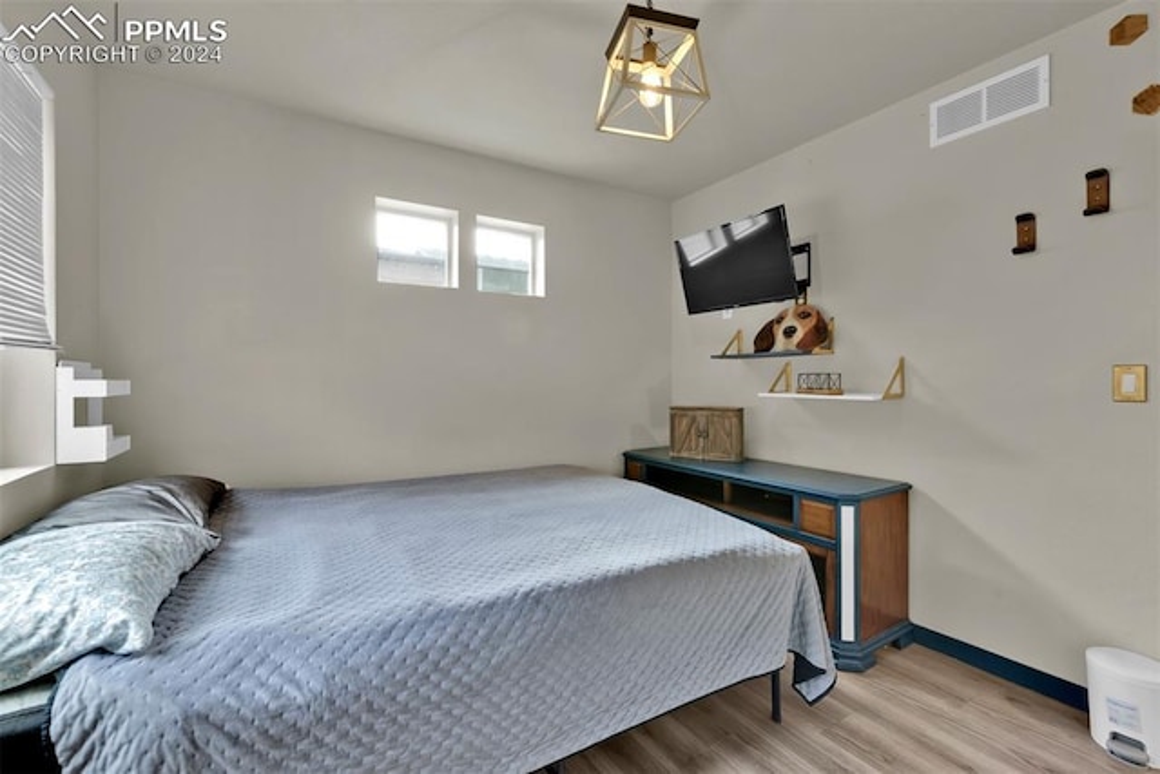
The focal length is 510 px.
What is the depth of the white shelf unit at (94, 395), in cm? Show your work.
Endpoints: (88, 363), (88, 463)
True size ≈ 33.6 cm
Size in the image = 463 - 363 = 100 px
Depth = focal length × true size / size in the image = 510 × 33.6 / 100 = 171.4 cm
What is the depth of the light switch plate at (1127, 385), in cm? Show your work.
Endpoints: (1130, 364), (1130, 402)
True size ≈ 14.2 cm
Size in the image = 402 - 364 = 38 px
Depth = focal length × true size / size in the image = 510 × 14.2 / 38 = 190.6 cm
